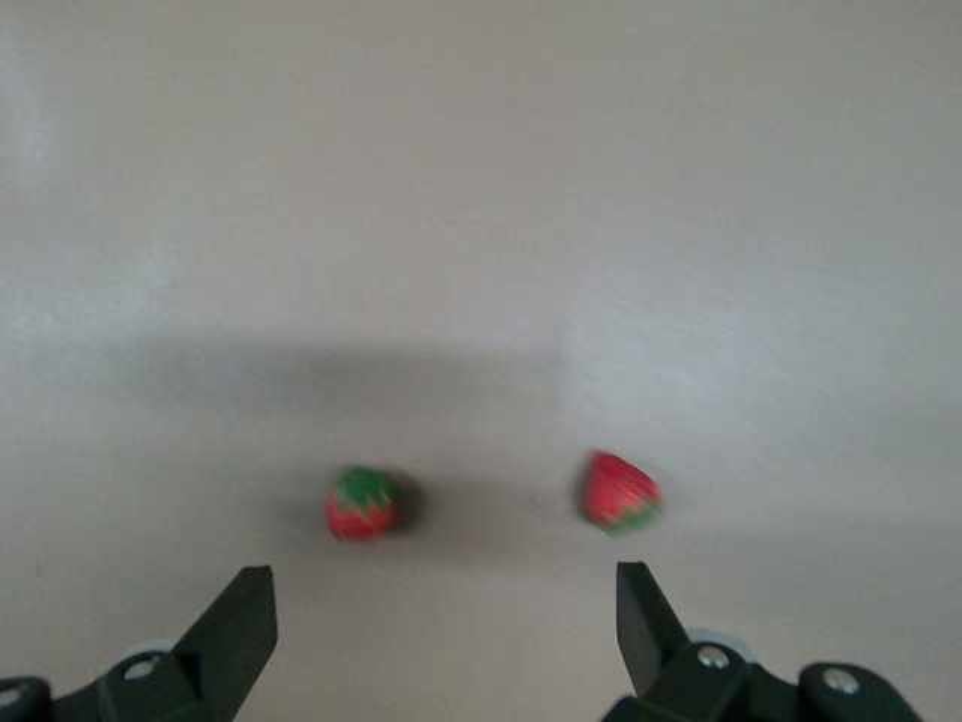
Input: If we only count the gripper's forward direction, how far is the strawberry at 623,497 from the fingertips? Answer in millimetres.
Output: 86
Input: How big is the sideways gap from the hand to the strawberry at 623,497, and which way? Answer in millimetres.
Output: right: 71
